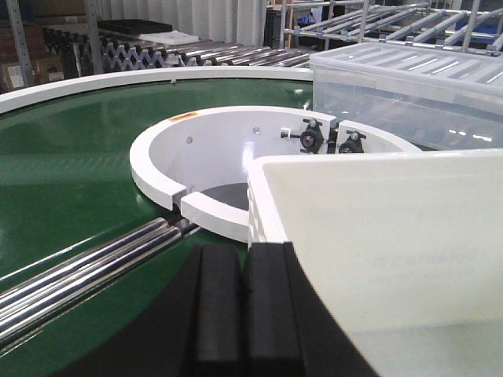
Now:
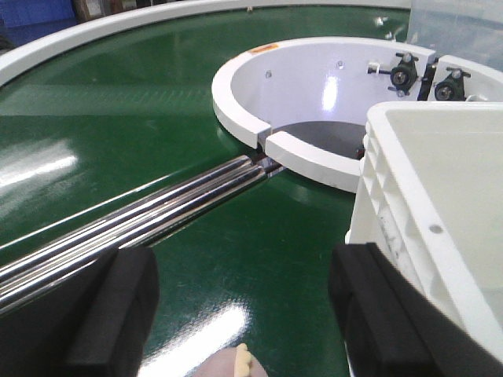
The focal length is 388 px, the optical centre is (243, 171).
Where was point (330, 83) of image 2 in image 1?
[248, 147]
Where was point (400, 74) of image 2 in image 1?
[308, 137]
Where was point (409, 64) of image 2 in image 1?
[315, 129]
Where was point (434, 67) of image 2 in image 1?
[336, 131]
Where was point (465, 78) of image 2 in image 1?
[362, 139]
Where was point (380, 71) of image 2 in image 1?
[291, 136]
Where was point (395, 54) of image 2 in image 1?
[302, 120]
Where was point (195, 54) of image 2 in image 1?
[117, 123]
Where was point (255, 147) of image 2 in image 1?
[171, 209]
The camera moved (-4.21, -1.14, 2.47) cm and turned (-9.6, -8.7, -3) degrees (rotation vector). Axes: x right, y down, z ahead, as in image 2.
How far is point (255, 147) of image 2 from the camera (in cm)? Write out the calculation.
Same point in image 1: (171, 209)
Lens distortion: small
Corrected for the turn = (171, 209) rotated by (9.6, 8.7, 3) degrees = (231, 141)
Shift in x = 231 - 255 = -24 px
Pixels from centre = 231 - 243 = -12 px
Depth = (focal length * move right - pixels from centre * move ahead) / shift = (388 * (-4.21) - (-12) * 2.47) / (-24) = (-1633.48 - (-29.64)) / (-24) = -1603.84 / (-24) = 66.8 cm
